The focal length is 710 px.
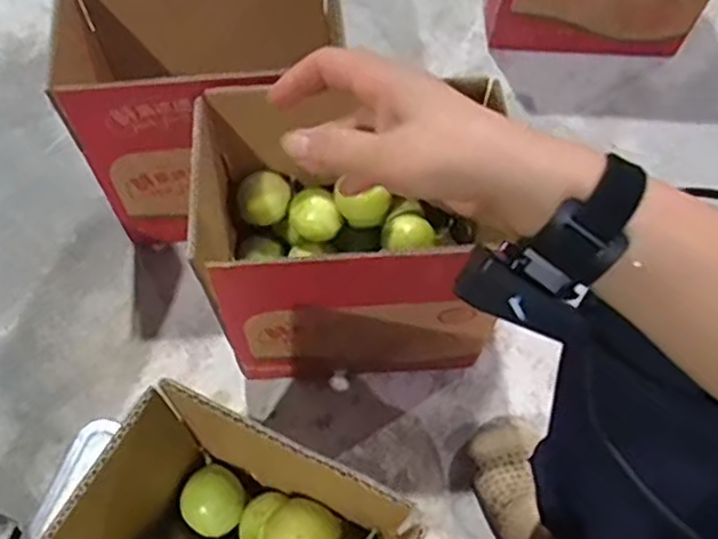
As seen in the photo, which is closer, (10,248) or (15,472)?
(15,472)

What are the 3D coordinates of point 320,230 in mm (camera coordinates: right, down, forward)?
(-39, -40, 716)

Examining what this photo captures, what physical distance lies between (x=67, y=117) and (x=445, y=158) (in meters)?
0.459

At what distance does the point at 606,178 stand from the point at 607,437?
0.157 metres

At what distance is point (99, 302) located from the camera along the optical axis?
2.757ft

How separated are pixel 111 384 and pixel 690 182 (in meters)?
0.804

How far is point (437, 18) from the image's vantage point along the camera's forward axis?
1.082 m

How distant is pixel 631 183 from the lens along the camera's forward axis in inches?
13.54

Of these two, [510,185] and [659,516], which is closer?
[510,185]

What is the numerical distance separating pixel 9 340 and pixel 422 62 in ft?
2.200

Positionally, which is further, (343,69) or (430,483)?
(430,483)

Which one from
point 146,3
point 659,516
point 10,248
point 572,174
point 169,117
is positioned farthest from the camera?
point 10,248

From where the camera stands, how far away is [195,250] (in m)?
0.555

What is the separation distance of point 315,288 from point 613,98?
2.093ft

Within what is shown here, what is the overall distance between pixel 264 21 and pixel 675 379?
0.563 m

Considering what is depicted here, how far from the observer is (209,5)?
74.2cm

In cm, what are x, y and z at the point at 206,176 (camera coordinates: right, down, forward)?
(-13.5, -8.2, 62.1)

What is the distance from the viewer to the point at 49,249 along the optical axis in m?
0.871

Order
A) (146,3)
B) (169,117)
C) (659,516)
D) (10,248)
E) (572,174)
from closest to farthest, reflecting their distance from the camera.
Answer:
(572,174) < (659,516) < (169,117) < (146,3) < (10,248)

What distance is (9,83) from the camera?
3.270 feet

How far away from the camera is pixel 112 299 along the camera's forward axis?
841 mm

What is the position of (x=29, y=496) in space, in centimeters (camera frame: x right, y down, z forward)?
(-35.2, 24.2, 74.3)

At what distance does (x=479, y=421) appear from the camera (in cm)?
78.9
